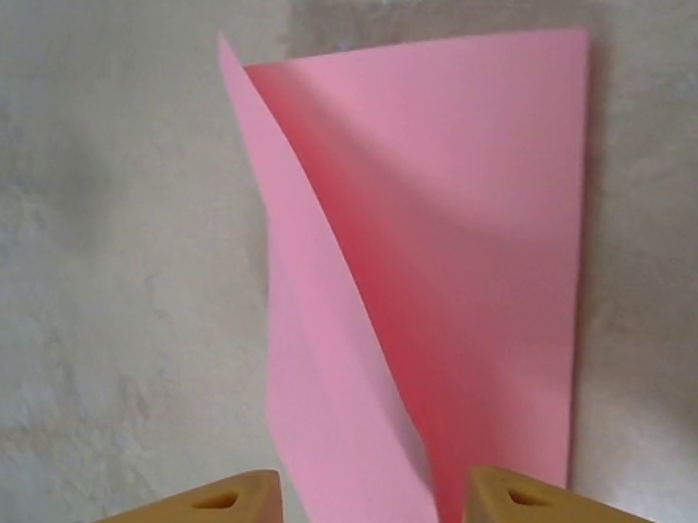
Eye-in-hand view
Query: What distance is the point at (x=18, y=512) from the camera at? Use centimetres. Answer in JSON.
Result: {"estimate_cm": 46.0}
Query: Need to know the nearer one: the point at (x=99, y=500) or the point at (x=516, y=413). Answer in JSON.
Result: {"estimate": "point at (x=516, y=413)"}
Query: From where this photo was taken, how far away is the point at (x=563, y=424)? Use centimetres. Answer in JSON.
Result: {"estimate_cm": 11.2}
Query: Between the point at (x=261, y=318) and the point at (x=541, y=84), which is at greater depth? Answer in JSON.
Result: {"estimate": "point at (x=261, y=318)"}
Query: What distance is the point at (x=304, y=429) from the camera at? Use centimetres. Answer in JSON.
Result: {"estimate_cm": 17.4}
Query: What's the length of the vector from the point at (x=516, y=413) to the point at (x=304, y=429)? Use centimetres. Answer in JSON.
Result: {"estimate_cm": 7.3}
